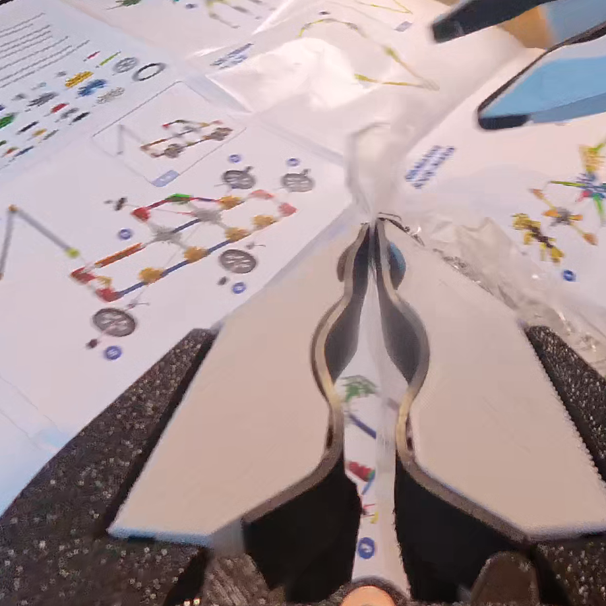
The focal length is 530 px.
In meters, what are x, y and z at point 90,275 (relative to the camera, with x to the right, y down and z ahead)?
(-0.092, -0.014, 0.253)

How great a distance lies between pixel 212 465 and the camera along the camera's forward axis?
7.5 cm

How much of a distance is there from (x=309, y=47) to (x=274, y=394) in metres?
0.319

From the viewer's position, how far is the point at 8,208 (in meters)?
0.277

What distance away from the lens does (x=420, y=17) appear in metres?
0.366

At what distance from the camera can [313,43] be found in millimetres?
349

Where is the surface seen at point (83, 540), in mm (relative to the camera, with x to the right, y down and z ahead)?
(-25, 28, 69)

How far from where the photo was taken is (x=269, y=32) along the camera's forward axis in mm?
356

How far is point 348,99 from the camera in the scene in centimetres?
31.8

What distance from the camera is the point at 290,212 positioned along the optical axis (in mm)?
272

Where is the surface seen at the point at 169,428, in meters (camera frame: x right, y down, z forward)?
(-0.018, 0.018, 0.081)

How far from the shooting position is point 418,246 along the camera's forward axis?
0.386 ft

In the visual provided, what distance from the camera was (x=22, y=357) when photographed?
231 mm
